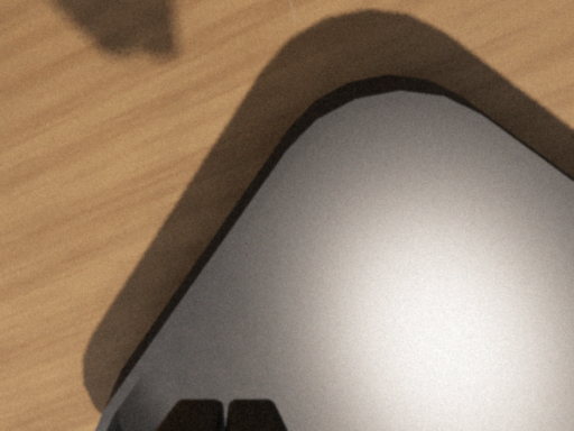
Determine the axial distance between the fingertips and the tray near <378, 278>.
Along the tool axis, the tray near <378, 278> sits beyond the tool tip by 5.8 centimetres.
Figure out whether the tray near <378, 278> lies left or right of the hand.
Relative to the end effector, the tray near <378, 278> falls on the right.
Is the gripper going to be short of the spot at pixel <278, 247> even after moving 2.6 centimetres in the direction it points?
yes
Where's the spot at pixel <182, 308> relative to the claw, left or right?
The side of the gripper that the spot at pixel <182, 308> is on is the left.
Which way and how far, horizontally and vertically, to line the fingers up with the spot at pixel <268, 189>?
The in-plane displacement between the gripper axis and the spot at pixel <268, 189> amounts to 0.6 centimetres right and 2.1 centimetres up.
